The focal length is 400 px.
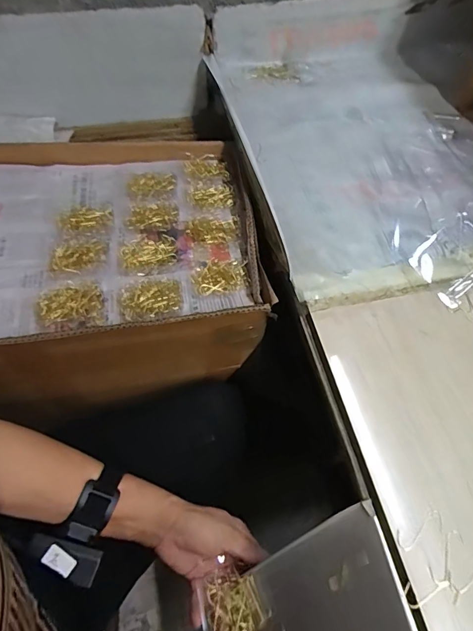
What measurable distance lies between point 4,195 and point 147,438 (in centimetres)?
40.8

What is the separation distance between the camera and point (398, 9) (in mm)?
624

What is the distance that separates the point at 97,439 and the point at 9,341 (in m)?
0.250

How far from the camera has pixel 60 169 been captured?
585 mm

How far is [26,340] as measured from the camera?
41.6 cm

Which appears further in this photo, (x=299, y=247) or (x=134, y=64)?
(x=134, y=64)

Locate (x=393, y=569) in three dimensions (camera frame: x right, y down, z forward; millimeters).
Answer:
(124, 199, 331)

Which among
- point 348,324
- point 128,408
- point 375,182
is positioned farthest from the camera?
point 128,408

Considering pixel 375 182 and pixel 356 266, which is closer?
pixel 356 266

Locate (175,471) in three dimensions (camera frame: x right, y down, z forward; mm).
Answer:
(-93, 237, 639)

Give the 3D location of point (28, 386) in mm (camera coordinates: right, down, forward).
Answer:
(-249, 83, 494)

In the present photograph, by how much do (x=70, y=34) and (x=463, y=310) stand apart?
2.204 ft

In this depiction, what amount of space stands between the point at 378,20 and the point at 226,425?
0.728m

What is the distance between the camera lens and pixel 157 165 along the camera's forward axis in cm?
59.4

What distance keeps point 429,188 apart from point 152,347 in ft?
1.368

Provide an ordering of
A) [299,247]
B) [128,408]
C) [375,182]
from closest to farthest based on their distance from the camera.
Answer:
[299,247] < [375,182] < [128,408]

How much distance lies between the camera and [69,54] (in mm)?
595

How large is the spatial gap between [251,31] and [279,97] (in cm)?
12.2

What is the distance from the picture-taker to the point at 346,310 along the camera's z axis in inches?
17.21

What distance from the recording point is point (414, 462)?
367 mm

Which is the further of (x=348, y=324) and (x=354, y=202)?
(x=354, y=202)

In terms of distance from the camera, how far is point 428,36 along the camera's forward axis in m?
0.687

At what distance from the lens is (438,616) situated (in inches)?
12.19
